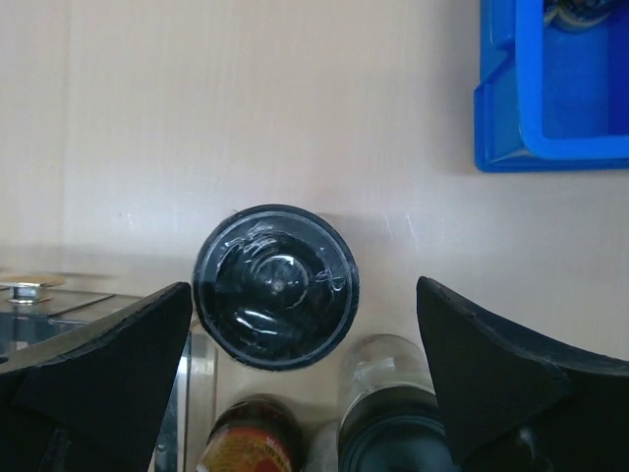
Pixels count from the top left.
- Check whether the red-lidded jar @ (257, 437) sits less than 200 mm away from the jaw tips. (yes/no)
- Yes
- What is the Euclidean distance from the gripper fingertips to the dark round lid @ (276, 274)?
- Approx. 1.4 cm
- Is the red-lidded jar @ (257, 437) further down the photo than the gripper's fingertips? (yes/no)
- Yes
